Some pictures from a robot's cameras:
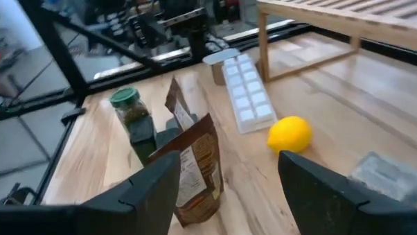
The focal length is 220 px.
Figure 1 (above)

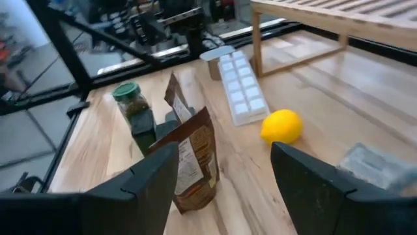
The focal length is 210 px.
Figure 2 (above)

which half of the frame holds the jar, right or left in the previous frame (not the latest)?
left
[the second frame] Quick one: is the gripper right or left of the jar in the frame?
right
